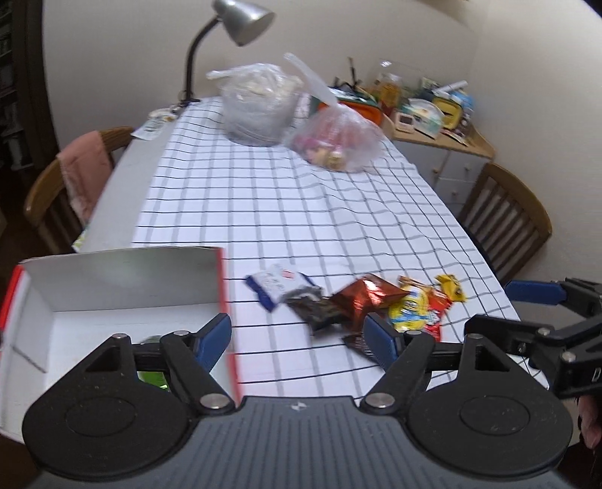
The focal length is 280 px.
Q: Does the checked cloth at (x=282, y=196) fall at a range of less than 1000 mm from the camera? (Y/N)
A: Y
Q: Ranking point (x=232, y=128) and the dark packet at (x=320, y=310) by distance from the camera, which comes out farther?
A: point (x=232, y=128)
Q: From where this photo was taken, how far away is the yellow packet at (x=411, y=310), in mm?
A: 355 mm
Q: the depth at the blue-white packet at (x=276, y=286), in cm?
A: 38 cm
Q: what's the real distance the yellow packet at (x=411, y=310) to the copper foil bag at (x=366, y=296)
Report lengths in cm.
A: 7 cm
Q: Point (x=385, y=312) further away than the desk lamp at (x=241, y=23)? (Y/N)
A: N
